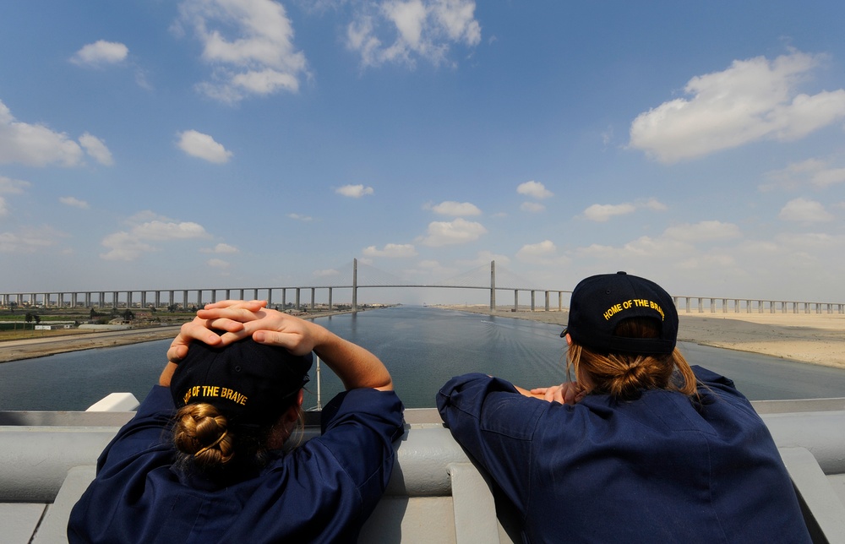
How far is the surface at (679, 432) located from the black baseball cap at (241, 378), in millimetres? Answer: Roughly 579 millimetres.
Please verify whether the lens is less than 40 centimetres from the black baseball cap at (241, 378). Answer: No
